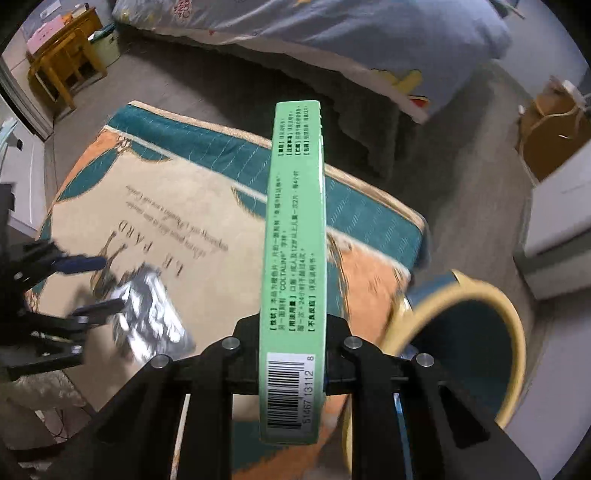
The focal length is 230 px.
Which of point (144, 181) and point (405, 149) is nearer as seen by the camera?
point (144, 181)

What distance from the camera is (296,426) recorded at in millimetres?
57

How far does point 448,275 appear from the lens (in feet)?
0.65

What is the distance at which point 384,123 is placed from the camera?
0.35m

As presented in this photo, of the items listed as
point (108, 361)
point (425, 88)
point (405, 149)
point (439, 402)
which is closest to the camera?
point (439, 402)

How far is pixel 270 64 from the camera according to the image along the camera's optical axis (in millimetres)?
431

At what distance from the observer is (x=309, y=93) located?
618 mm

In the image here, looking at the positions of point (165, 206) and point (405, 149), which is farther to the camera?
point (405, 149)

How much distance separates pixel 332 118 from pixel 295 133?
587 mm

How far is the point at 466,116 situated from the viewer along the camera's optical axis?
0.69m

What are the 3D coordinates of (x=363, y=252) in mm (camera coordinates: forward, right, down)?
(220, 66, 12)

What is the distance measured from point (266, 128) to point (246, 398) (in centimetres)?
58.6

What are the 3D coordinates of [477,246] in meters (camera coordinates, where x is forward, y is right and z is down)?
(0.495, 0.498, 0.016)

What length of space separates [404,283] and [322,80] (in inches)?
15.14

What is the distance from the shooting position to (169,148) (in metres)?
0.25

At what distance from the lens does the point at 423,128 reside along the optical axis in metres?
0.61

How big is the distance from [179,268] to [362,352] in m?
0.20

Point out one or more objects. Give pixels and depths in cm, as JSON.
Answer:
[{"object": "box", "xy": [293, 269], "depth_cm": 7.2}, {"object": "bin", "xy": [480, 295], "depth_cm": 18.4}]
